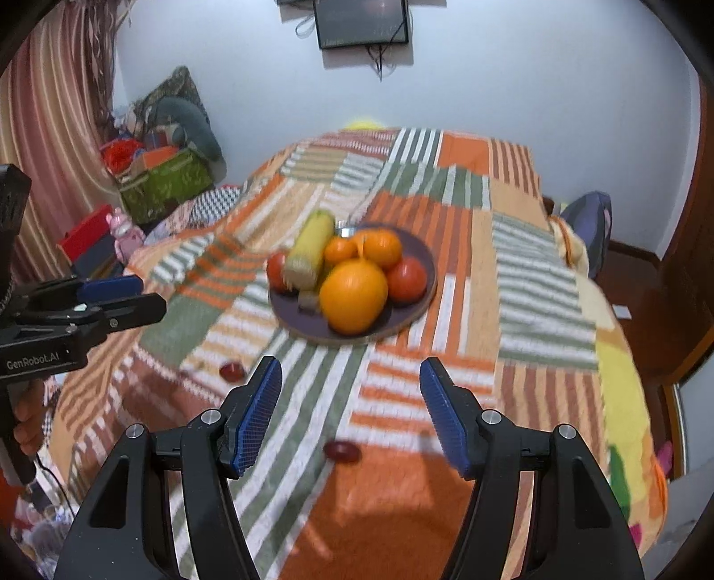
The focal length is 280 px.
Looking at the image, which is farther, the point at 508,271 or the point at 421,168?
the point at 421,168

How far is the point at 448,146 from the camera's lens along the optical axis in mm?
533

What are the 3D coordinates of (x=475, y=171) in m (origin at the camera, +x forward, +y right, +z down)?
(0.473, 0.254, -0.249)

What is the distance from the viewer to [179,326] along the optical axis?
302mm

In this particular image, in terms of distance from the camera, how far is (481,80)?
843 mm

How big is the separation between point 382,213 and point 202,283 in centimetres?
29.3

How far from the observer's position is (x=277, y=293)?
315 mm

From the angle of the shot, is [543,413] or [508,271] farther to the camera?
[508,271]

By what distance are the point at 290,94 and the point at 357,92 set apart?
342 mm

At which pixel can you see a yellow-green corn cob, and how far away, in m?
(309, 248), 0.268 m

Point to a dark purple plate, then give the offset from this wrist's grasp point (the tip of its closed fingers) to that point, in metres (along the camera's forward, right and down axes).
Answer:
[414,249], offset (0.196, 0.079, -0.092)

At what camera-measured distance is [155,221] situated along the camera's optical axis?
50.04 inches

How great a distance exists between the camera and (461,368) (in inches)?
8.93

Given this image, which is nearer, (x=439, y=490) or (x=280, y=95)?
(x=439, y=490)

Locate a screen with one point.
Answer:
(361, 22)

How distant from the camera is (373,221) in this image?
40.7 centimetres

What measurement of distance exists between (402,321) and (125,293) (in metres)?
0.24

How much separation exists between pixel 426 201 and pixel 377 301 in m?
0.26

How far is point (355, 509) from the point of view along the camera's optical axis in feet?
0.48

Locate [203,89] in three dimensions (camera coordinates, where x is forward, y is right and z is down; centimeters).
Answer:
(109.4, -84.4, -119.7)
